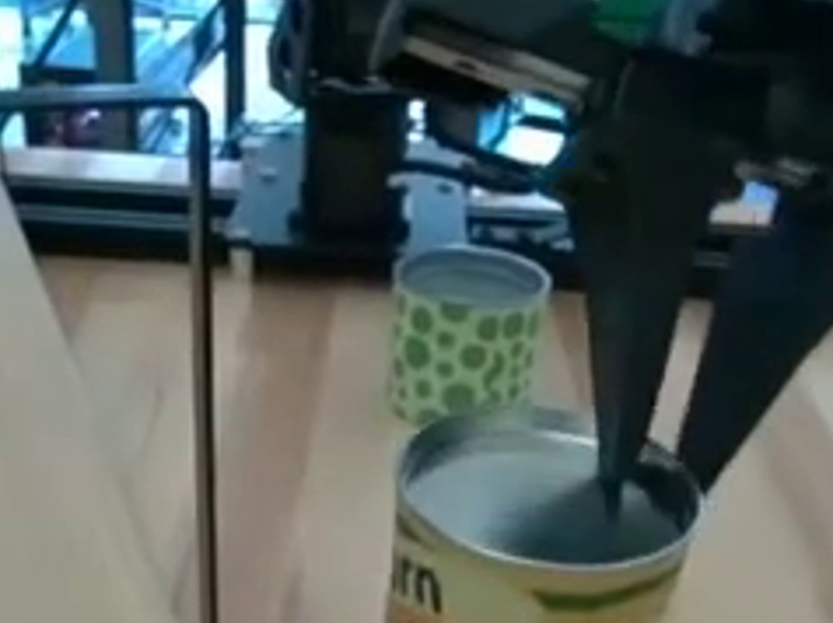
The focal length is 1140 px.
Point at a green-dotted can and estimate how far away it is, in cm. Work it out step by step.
Pixel: (470, 288)
Edges: (396, 331), (536, 340)
Apparent size = √((536 − 396)² + (340 − 331)²) = 140 px
Real size ≈ 5.6 cm
Distance from the camera = focal length × real size / apparent size = 1140 × 5.6 / 140 = 45.6 cm
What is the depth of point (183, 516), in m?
0.403
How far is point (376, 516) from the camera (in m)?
0.411
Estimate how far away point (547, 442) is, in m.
0.290
